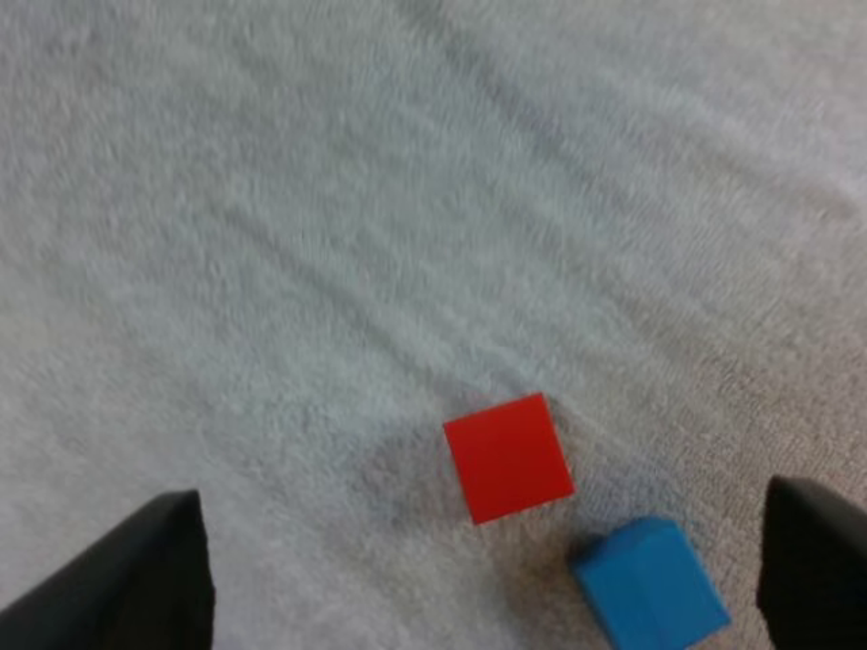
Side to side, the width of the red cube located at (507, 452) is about 1.5 inches.
